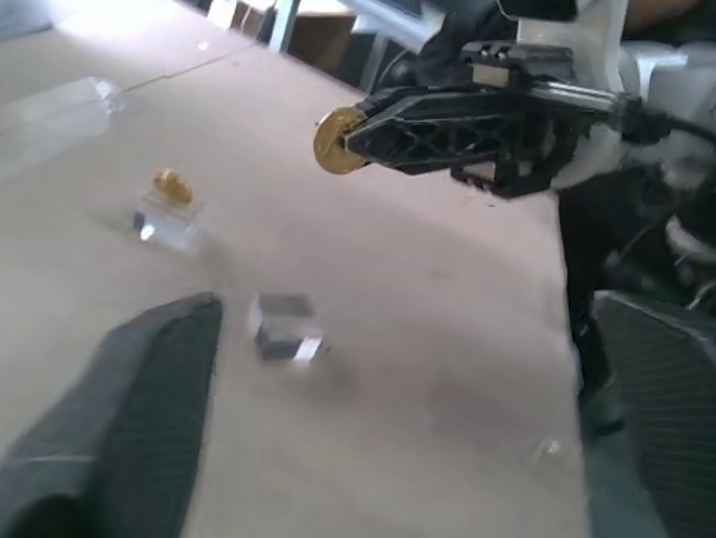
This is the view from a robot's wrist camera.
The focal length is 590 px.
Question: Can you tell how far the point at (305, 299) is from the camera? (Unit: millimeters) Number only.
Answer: 307

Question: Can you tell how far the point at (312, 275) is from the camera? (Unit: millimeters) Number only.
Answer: 342

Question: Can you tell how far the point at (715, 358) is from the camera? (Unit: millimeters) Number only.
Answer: 70

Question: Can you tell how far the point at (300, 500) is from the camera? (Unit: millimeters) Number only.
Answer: 223

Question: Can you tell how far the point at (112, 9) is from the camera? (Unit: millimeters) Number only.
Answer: 563

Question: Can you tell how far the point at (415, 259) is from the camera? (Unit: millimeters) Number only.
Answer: 406

